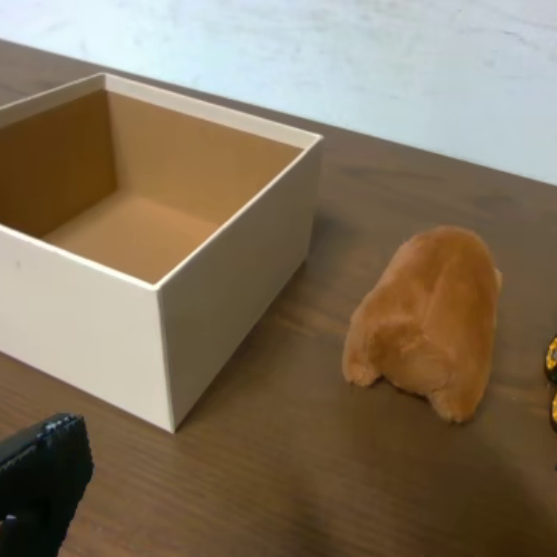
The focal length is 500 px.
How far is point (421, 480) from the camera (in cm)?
26.1
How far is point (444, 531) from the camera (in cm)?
24.1
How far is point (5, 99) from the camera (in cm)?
55.4
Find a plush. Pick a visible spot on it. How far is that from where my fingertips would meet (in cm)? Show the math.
Where the fingertips would meet: at (319, 460), depth ≈ 9.5 cm
Plush: at (423, 325), depth ≈ 25.8 cm
Ahead = object depth - fingertip depth = 25.8 - 9.5 = 16.3 cm
Right of the fingertips ≈ 5.3 cm
Down from the fingertips ≈ -1.0 cm
Straight-line distance = √(ahead² + right² + down²) = √(16.3² + 5.3² + (-1.0)²) = 17.2 cm
